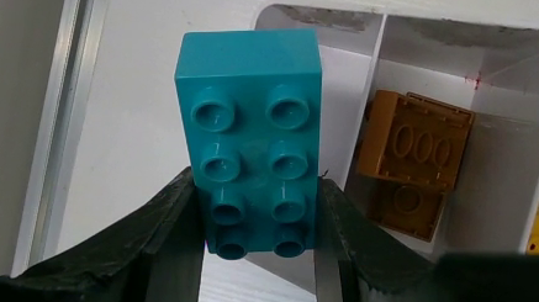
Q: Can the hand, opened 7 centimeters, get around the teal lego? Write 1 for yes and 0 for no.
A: 1
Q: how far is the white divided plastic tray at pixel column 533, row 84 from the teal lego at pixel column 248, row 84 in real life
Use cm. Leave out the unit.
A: 9
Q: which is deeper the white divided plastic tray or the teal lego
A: white divided plastic tray
